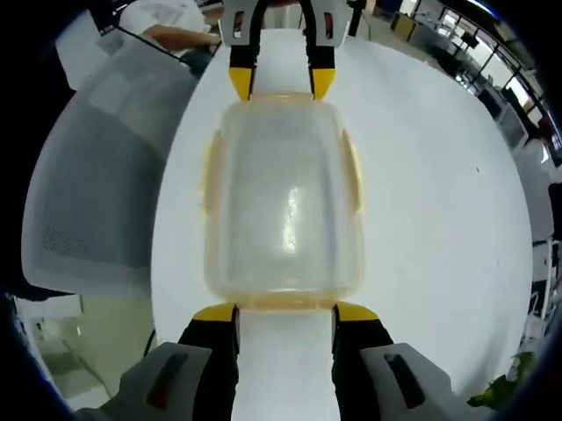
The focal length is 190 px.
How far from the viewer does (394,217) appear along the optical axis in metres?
0.201

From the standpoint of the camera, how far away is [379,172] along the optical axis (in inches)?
8.51

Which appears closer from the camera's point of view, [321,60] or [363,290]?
[321,60]

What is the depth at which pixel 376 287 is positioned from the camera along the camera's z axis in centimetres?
18.1

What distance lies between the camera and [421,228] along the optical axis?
19.9 cm

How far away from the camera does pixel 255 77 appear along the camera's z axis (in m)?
0.262

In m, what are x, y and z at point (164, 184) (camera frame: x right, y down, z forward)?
(-0.158, -0.042, 0.208)

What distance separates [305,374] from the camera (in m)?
0.157

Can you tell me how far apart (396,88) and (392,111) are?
0.353 ft

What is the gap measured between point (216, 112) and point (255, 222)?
0.192 meters

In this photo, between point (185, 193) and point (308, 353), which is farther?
point (185, 193)

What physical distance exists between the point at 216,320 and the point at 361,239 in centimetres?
16.8

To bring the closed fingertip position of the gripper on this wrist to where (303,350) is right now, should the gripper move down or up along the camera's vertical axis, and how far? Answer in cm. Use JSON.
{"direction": "down", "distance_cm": 9.3}

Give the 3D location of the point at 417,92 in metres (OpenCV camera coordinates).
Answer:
(0.319, -0.295, 0.281)

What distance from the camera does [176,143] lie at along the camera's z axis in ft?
0.734

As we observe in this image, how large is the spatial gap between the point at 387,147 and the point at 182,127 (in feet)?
1.015

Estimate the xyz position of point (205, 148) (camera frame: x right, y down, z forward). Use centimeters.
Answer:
(-10.5, -9.0, 22.1)

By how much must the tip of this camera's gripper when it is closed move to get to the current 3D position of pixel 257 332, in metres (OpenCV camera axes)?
(-0.039, 0.070, 0.043)

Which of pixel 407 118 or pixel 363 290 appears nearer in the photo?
pixel 363 290

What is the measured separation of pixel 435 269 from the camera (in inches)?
7.28

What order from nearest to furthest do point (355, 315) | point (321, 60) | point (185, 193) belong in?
point (355, 315) < point (321, 60) < point (185, 193)

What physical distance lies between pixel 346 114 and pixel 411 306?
28.5 centimetres

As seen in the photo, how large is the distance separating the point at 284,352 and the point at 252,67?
0.288 metres

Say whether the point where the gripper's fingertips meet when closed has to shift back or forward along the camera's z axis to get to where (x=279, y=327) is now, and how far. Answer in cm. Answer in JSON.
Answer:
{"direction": "forward", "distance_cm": 4.4}

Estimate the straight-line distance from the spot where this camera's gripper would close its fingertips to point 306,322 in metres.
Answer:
0.074

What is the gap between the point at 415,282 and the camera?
181 millimetres

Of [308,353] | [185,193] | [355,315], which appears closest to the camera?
[355,315]
